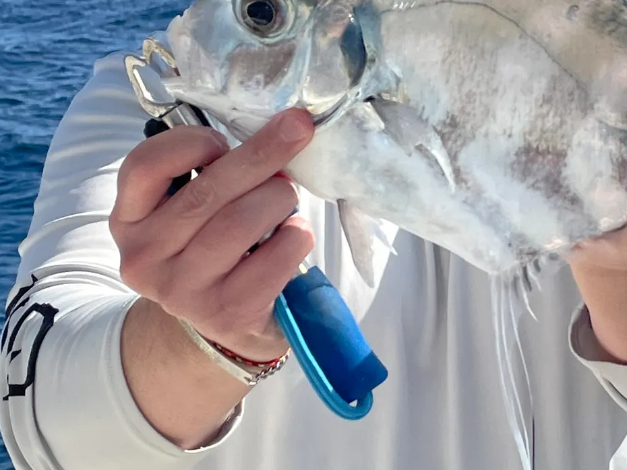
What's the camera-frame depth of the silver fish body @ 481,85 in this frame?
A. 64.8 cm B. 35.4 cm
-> A
